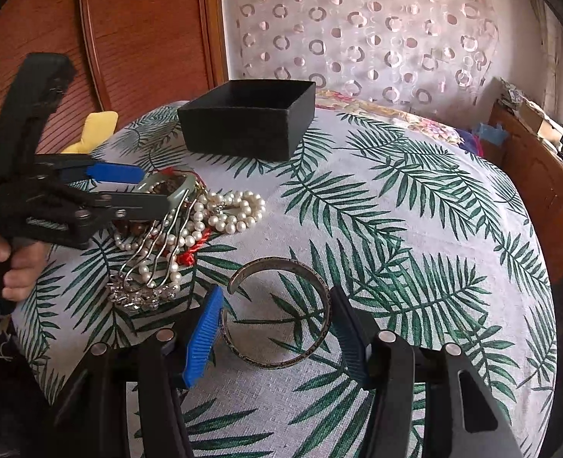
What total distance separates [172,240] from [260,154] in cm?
12.6

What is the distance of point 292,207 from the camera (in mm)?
188

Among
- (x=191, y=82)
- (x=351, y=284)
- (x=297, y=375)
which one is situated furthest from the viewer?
(x=191, y=82)

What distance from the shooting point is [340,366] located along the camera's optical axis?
0.350 ft

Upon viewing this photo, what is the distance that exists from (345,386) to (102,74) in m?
1.085

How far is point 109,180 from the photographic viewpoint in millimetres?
174

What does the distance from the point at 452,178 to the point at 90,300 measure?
0.373 meters

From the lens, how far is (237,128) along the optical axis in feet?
0.702

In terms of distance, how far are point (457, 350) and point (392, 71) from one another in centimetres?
210.0

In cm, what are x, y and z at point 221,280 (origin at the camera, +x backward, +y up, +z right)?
(-14.5, -3.3, -3.8)

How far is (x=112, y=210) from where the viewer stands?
11.1 cm

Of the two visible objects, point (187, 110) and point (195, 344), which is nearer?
point (195, 344)

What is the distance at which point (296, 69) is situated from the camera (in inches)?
69.32

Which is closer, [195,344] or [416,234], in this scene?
[195,344]

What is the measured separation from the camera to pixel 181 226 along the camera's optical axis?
0.535 feet

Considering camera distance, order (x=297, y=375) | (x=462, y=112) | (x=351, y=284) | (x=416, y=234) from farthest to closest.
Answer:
(x=462, y=112)
(x=416, y=234)
(x=351, y=284)
(x=297, y=375)

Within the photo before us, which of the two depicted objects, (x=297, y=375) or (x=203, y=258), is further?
(x=203, y=258)

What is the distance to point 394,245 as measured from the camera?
6.23 inches

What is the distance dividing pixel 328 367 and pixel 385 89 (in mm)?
2120

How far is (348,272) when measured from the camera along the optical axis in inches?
5.77

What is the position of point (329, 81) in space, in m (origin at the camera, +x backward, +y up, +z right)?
(-1.740, 1.287, 0.427)

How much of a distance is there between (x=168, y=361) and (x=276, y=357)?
65mm

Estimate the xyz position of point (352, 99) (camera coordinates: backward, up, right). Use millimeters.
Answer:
(-1211, 775, 426)
